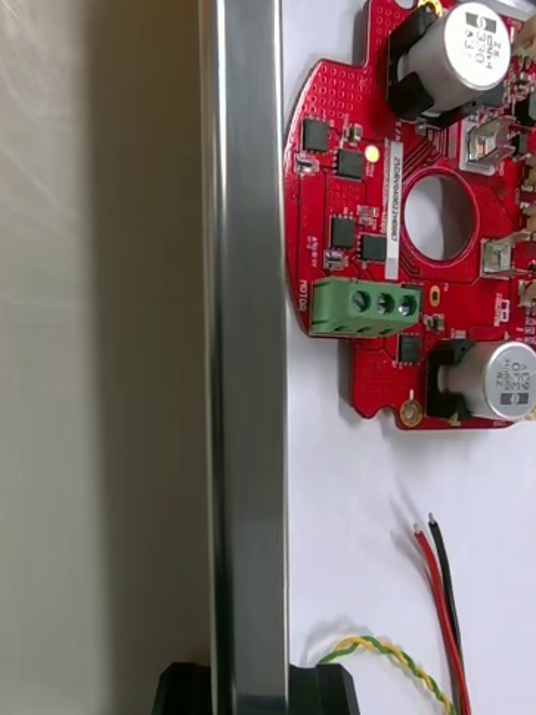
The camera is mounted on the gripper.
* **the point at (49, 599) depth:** 11 cm
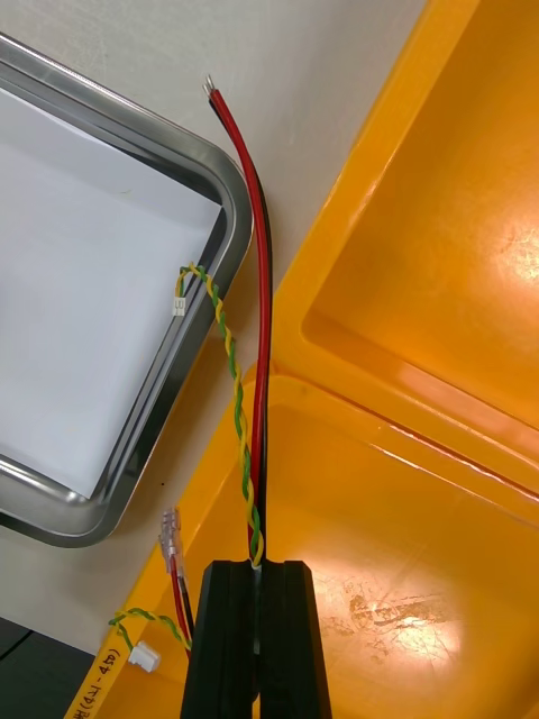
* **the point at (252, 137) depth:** 24 cm
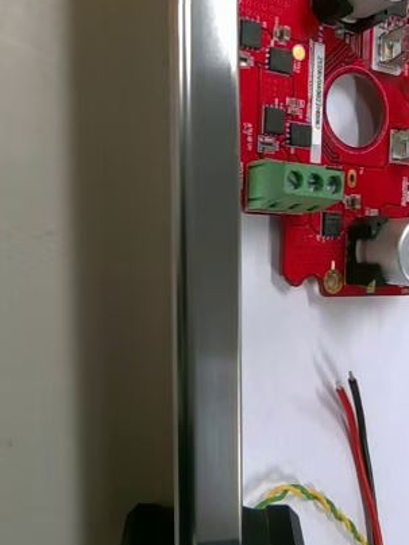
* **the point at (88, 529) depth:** 10 cm
